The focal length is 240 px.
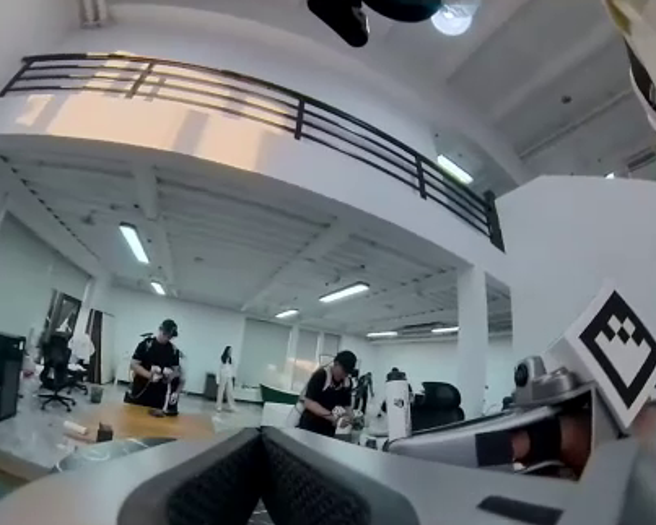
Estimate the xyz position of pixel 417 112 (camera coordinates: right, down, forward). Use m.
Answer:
(1.606, -2.555, 4.095)

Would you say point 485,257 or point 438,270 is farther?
point 438,270

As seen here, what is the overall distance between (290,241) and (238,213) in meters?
0.857

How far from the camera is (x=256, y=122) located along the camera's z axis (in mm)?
2277

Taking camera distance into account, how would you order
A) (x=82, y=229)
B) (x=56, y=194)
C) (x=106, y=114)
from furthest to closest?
(x=82, y=229)
(x=56, y=194)
(x=106, y=114)

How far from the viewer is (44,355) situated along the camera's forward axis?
2.059 m

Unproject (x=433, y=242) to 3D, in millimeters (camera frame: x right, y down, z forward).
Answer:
(1100, -218, 2619)

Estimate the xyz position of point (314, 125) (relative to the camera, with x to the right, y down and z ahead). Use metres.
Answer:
(-0.083, -1.466, 2.573)

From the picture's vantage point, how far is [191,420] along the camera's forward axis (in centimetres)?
166.6

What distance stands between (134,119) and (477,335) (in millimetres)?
3920

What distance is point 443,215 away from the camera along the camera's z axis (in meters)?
2.865

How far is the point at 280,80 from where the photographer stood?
2.749 metres

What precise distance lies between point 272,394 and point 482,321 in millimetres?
4842

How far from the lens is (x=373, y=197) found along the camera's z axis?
2.330 metres

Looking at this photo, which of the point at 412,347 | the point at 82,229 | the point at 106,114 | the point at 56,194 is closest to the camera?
the point at 106,114

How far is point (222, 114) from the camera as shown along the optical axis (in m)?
2.114

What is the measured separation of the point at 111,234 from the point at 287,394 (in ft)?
17.346

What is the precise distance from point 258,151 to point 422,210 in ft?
5.714

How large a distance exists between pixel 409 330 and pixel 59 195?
7228mm

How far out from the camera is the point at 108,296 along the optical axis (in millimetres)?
4637

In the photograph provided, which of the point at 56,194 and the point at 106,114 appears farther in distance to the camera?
the point at 56,194

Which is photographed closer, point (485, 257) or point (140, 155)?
point (140, 155)

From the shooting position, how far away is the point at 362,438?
1.792 metres
